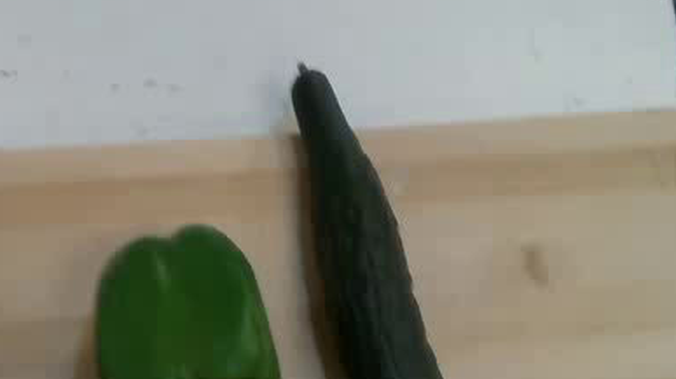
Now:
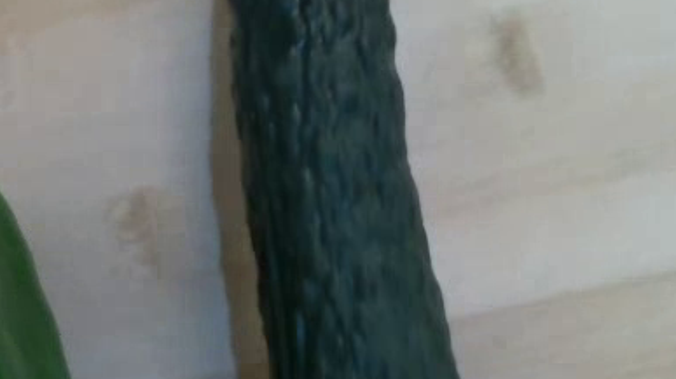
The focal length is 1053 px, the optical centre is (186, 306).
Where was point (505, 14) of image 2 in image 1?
[528, 243]
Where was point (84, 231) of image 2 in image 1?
[284, 317]
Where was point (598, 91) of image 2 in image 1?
[580, 286]
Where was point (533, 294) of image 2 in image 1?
out of view
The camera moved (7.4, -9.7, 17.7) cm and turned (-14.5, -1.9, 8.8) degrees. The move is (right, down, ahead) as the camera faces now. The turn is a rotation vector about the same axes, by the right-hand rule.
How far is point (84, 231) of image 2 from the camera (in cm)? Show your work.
Match in image 1: (284, 317)
Lens distortion: small
Without the rotation = (284, 317) rotated by (14.5, 1.9, -8.8) degrees = (303, 27)
Disparity in x = 303 - 84 = 219 px
Pixels from centre = 303 - 186 = 117 px
Depth = (focal length * move right - pixels from centre * move ahead) / disparity = (1053 * 7.4 - 117 * 17.7) / 219 = (7792.2 - 2070.9) / 219 = 5721.3 / 219 = 26.1 cm
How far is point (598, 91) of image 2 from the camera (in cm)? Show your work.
Match in image 1: (580, 286)
Lens distortion: small
Without the rotation = (580, 286) rotated by (14.5, 1.9, -8.8) degrees = (610, -57)
Disparity in y = -57 - 91 = -148 px
Pixels from centre = -57 - 306 = -363 px
Depth = (focal length * move down - pixels from centre * move ahead) / disparity = (1053 * (-9.7) - (-363) * 17.7) / (-148) = (-10214.1 - (-6425.1)) / (-148) = -3789 / (-148) = 25.6 cm
